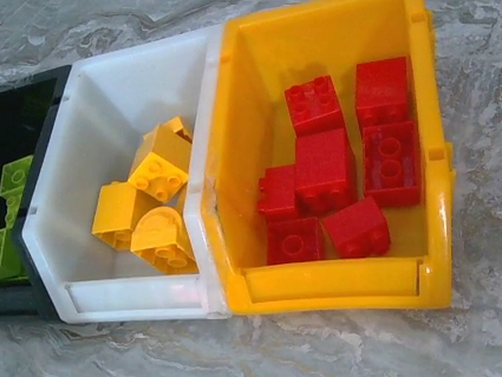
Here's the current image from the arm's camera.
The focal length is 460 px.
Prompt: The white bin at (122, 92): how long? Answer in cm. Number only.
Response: 18.4

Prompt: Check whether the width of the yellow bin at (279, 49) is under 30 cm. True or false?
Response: True

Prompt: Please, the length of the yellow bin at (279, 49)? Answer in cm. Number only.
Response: 18.0

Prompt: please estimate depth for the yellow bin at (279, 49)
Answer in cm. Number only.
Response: 29.7

